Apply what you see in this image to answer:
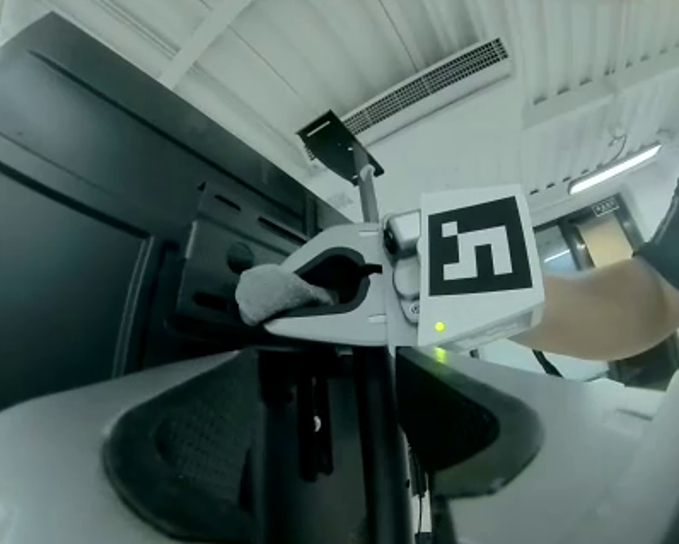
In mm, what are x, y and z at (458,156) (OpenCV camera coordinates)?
(907, -847, 1717)

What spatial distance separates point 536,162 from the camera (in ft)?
7.402

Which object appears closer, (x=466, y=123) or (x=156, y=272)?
(x=156, y=272)

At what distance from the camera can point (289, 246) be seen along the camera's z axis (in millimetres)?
277

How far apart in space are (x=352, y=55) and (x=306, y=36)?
30.0 cm

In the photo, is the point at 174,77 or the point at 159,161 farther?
the point at 174,77

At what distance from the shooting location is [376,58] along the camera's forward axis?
1.223 m

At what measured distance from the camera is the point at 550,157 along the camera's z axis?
2.173 m

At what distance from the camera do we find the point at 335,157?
61.8 cm

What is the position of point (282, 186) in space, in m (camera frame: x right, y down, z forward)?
(-0.106, -0.157, 0.451)

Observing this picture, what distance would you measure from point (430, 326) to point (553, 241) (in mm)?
4188

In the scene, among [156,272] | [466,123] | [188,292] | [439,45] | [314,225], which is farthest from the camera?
[466,123]

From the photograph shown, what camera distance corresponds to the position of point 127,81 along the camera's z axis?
223 mm

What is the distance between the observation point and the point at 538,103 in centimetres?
152.9

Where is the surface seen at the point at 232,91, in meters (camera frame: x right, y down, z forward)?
(-0.692, -1.146, 1.322)

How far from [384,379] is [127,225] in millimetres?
313

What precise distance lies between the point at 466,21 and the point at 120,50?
2.098 m

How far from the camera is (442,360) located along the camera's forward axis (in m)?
0.082

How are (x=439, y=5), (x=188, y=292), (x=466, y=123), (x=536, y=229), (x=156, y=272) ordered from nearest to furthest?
(x=188, y=292), (x=156, y=272), (x=439, y=5), (x=466, y=123), (x=536, y=229)

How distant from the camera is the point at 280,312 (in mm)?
199

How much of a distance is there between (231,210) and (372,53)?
5.238 feet

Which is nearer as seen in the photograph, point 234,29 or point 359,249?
point 359,249

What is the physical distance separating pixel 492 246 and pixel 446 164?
2017 millimetres
